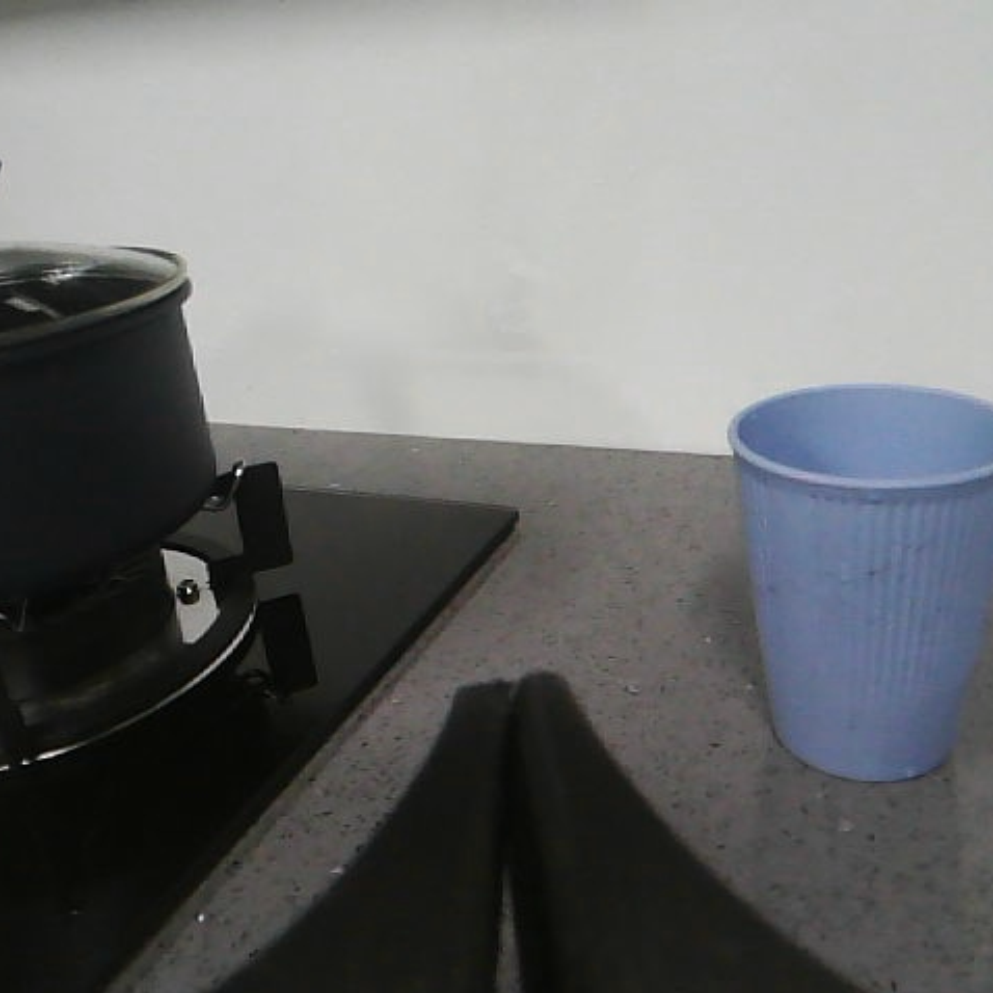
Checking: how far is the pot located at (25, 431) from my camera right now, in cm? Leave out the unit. 32.4
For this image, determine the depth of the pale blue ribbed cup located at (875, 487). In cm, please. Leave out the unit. 26.2
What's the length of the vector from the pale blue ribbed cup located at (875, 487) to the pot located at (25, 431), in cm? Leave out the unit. 25.6
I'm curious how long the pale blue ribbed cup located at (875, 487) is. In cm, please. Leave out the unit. 12.3
